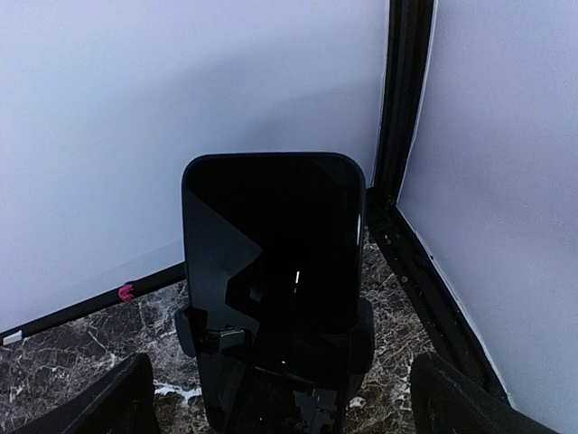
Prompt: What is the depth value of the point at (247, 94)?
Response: 25.9 centimetres

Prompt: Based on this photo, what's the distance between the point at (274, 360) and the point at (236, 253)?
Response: 4.9 centimetres

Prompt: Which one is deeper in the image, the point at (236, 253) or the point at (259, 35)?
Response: The point at (259, 35)

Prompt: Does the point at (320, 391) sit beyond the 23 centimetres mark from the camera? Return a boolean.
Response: False

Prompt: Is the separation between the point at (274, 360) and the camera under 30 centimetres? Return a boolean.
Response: True

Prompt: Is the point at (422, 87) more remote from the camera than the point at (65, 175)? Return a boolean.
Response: True

